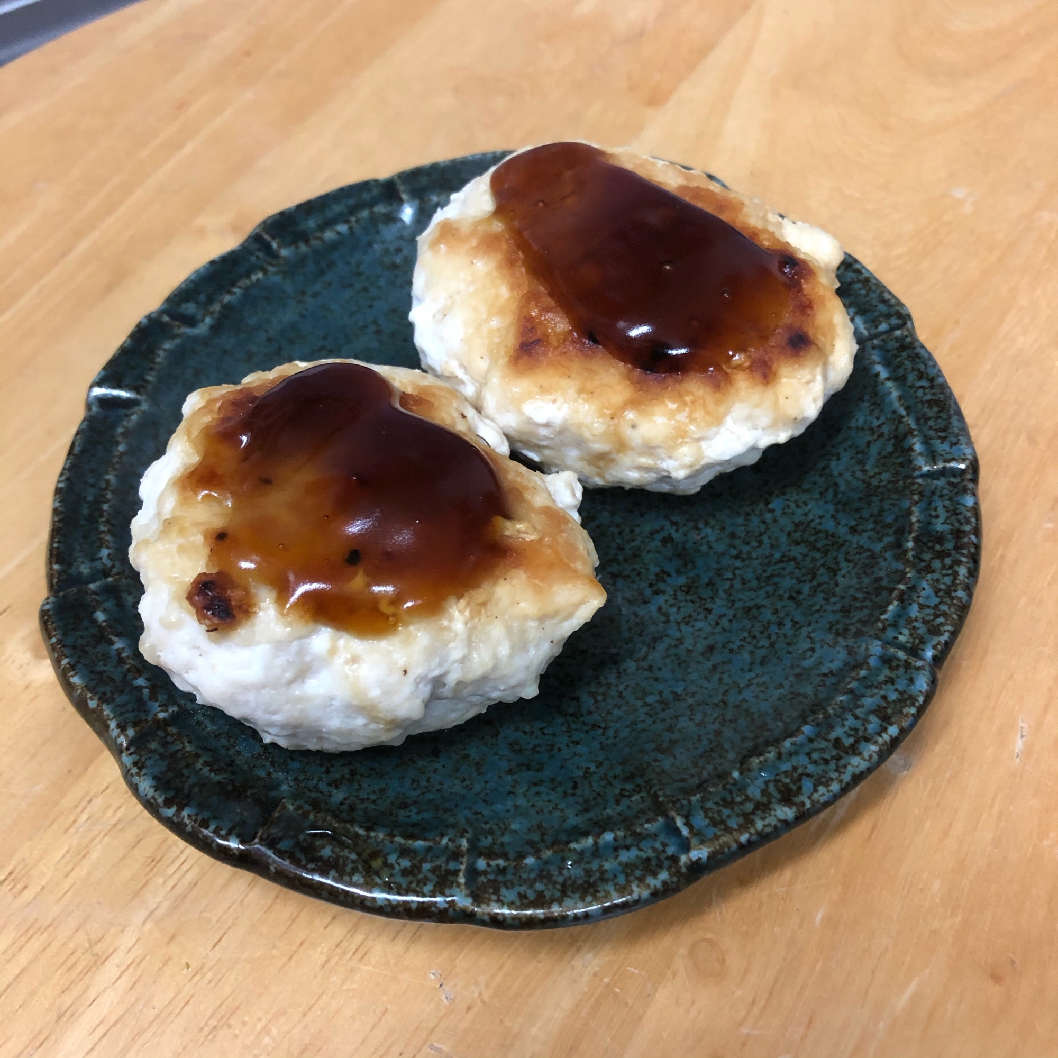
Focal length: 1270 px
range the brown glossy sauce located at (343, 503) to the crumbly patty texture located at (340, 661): 2.9 centimeters
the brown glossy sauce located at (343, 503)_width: 5.9 centimeters
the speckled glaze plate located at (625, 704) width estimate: 18.6 centimeters
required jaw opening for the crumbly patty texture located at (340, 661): 7.1 centimeters
